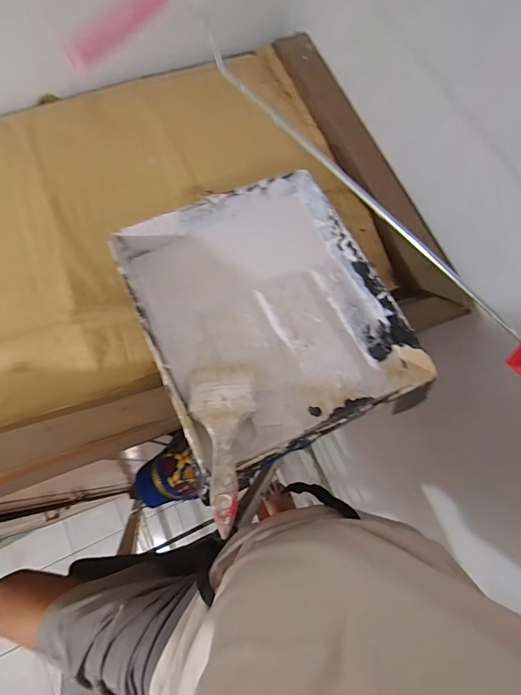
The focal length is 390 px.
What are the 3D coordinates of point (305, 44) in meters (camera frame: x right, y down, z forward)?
(0.076, -0.517, 0.669)

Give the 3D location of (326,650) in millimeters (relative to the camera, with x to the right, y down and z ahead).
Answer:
(46, 208, 270)

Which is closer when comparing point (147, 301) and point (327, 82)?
point (147, 301)

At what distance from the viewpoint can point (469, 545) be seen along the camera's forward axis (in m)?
0.89

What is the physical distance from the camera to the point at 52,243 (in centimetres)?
56.8

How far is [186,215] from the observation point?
0.53 m

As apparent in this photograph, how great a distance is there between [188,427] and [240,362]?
0.10 m

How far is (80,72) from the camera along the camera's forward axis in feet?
3.28

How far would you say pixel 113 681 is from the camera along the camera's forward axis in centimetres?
46.1

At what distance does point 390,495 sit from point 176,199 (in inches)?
45.91

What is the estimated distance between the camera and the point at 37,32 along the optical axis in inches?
37.77

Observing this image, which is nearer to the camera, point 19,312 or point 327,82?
point 19,312

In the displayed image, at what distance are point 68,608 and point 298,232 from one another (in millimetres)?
590

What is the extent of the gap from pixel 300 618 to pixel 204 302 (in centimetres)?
36.9

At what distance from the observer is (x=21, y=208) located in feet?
1.92

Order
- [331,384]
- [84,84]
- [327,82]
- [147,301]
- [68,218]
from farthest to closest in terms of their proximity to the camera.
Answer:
[84,84] → [327,82] → [68,218] → [147,301] → [331,384]

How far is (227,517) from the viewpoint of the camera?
1.171 feet

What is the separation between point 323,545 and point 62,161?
2.135 ft

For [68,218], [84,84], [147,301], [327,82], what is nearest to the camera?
[147,301]

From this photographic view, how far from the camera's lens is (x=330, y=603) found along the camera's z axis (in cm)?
30.2

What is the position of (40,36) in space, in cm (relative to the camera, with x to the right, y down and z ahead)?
(-54.3, -76.5, 96.7)

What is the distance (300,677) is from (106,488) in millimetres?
1308

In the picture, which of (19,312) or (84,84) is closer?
(19,312)
